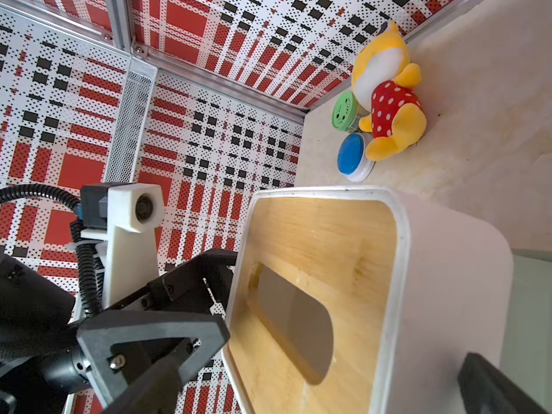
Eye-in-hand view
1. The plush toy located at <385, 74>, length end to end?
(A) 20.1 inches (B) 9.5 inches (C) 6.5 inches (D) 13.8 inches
C
